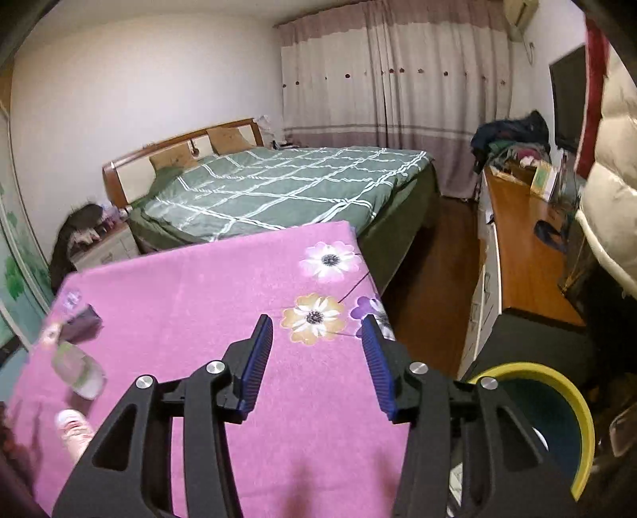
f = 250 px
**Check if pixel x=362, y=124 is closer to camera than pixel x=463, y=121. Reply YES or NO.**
NO.

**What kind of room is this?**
It is a bedroom with a large bed and curtains along the far wall.

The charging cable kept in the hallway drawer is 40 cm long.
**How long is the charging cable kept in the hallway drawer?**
40 cm

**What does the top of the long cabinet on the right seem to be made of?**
Brown wood

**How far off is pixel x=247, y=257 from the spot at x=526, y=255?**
Somewhere around 30.1 in.

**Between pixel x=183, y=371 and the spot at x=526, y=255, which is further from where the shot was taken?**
The spot at x=526, y=255 is more distant.

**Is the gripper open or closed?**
The gripper is open, with a wide gap between its two fingers.

